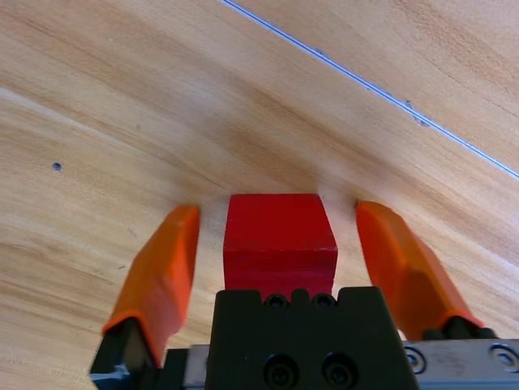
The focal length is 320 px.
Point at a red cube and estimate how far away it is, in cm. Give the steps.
Pixel: (280, 247)
Endpoints: (224, 247), (336, 247)
Size in pixels = 336 - 224 = 112 px
Physical size: about 3.8 cm
Distance from the camera = focal length * physical size / size in pixels = 320 * 3.8 / 112 = 10.9 cm
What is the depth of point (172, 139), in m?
0.132
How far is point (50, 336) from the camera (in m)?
0.189
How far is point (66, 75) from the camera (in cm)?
11.9
